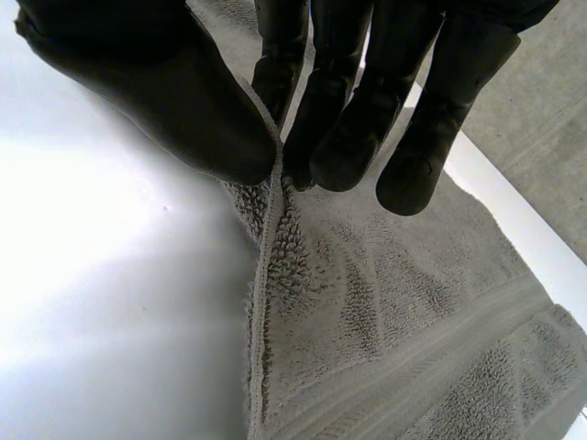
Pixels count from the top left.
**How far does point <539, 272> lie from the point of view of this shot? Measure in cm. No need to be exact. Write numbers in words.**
Forty-three centimetres.

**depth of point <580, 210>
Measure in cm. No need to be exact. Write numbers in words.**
Fifty-three centimetres.

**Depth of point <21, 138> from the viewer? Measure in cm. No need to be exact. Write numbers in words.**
Nineteen centimetres.

